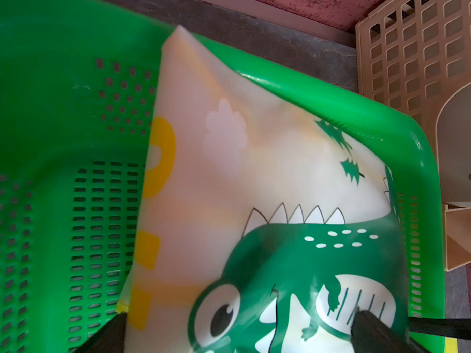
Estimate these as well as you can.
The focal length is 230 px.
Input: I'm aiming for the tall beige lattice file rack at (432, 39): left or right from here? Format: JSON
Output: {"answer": "right"}
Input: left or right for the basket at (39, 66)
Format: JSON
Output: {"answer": "left"}
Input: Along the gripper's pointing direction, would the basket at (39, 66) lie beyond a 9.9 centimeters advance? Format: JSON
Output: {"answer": false}
